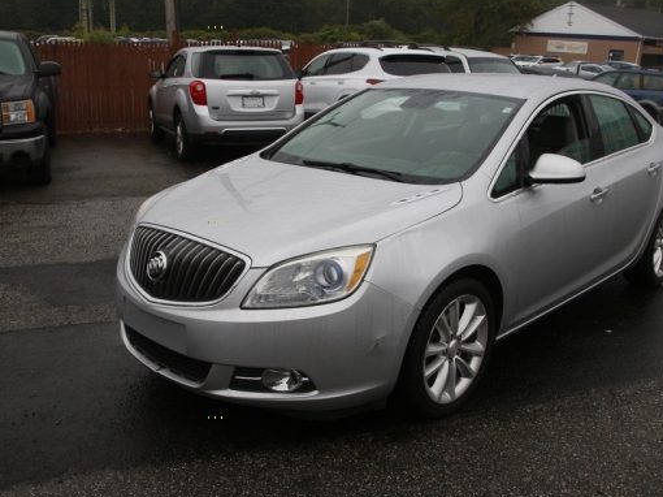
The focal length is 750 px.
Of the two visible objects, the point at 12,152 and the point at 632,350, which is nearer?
the point at 632,350

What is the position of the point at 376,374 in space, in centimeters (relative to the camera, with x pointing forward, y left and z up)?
(330, -20, -56)

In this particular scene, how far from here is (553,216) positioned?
13.6 ft

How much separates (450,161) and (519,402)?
4.40 feet

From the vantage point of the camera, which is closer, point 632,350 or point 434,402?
point 434,402

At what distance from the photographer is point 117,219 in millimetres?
7948

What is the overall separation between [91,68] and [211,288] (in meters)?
12.9

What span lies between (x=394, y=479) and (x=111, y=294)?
311 cm

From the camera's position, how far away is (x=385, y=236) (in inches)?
131

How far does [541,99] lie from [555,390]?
5.56 feet

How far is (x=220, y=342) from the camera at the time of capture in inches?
126

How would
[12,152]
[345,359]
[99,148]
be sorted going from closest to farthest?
[345,359], [12,152], [99,148]

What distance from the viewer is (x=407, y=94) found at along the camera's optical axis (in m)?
4.80

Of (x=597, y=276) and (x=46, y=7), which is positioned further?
(x=46, y=7)

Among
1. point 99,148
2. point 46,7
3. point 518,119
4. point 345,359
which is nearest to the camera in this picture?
point 345,359

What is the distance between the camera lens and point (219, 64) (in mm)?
10996

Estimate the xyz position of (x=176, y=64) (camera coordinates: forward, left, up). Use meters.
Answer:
(12.30, 2.50, 2.97)

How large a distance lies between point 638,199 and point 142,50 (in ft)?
41.0

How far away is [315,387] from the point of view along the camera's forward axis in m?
3.25

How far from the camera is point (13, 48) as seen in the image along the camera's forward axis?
9.89 m

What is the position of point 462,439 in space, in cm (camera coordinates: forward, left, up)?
(352, -62, -91)

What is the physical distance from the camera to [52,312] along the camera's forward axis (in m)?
5.16

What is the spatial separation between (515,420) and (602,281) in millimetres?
1600
